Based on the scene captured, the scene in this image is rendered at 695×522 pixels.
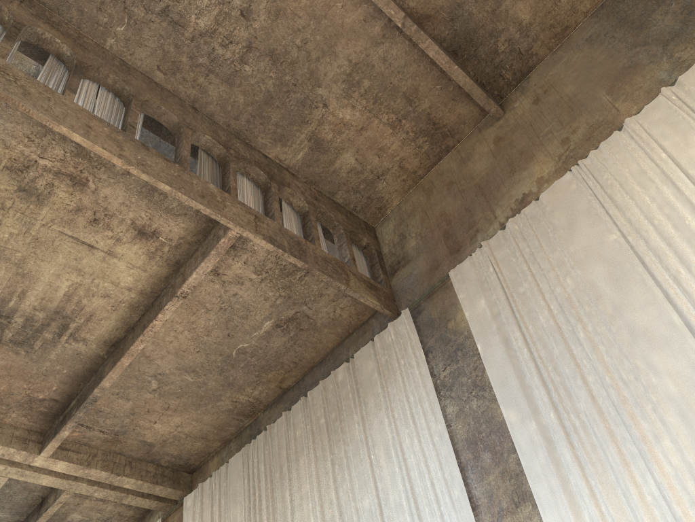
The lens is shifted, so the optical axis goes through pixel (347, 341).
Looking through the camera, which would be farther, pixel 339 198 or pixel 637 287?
pixel 339 198

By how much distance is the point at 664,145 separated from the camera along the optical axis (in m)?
7.91

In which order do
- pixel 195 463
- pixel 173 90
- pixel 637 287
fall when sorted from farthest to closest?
pixel 195 463 → pixel 173 90 → pixel 637 287

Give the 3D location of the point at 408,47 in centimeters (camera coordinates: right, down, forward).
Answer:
(105, -501, 1019)

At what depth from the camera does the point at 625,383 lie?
7.11m

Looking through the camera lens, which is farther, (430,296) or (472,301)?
(430,296)

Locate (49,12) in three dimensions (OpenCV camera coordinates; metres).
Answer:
(-4.48, -4.94, 8.97)

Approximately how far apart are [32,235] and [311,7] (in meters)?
5.67

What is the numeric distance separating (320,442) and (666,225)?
672 centimetres

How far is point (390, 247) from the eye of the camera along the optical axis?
1213 centimetres

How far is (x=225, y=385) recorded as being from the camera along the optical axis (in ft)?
41.4

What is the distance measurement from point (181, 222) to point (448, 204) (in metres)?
4.91

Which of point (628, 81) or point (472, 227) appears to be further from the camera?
point (472, 227)

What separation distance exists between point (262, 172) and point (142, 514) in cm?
1020

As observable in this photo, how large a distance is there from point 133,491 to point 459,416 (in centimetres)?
902

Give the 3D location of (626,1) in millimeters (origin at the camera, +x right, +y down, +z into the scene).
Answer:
(4535, -5538, 9708)

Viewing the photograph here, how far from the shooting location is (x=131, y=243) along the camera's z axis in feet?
31.7

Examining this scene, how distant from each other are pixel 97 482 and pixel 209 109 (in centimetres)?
876

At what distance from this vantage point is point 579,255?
8.32 metres

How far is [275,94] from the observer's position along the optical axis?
1044 cm

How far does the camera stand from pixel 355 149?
11.5 metres

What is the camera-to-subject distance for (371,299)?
10.7 m

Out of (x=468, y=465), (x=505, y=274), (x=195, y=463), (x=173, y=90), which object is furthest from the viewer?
(x=195, y=463)
